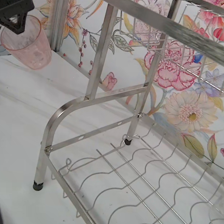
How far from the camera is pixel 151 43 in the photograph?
26.11 inches

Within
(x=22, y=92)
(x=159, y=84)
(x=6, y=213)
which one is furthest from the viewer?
(x=159, y=84)

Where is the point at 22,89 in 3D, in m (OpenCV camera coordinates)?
(-0.232, -0.059, 0.638)

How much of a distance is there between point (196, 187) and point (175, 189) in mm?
53

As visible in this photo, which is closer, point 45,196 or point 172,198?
point 45,196

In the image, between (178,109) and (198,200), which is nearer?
(198,200)

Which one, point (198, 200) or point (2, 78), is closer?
point (198, 200)

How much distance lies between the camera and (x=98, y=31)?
77.3cm

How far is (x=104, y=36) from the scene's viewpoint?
0.321 m

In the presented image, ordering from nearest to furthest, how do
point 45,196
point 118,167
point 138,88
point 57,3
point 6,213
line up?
1. point 6,213
2. point 45,196
3. point 138,88
4. point 118,167
5. point 57,3

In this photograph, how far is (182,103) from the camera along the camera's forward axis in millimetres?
648

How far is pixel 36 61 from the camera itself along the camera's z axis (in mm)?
458

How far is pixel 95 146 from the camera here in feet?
1.809

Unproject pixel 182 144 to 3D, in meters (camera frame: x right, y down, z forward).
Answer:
(0.191, 0.078, 0.673)

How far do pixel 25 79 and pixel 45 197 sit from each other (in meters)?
0.355

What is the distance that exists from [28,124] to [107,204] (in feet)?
0.771

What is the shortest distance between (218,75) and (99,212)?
1.279ft

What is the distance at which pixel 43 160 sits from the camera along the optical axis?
0.381 m

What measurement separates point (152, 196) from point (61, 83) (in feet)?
1.271

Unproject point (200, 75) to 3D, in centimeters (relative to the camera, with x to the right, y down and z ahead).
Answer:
(22.3, -8.9, 59.9)

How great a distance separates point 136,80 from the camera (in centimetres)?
72.7

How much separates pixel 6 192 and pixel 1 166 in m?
0.052

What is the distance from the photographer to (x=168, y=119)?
27.03 inches
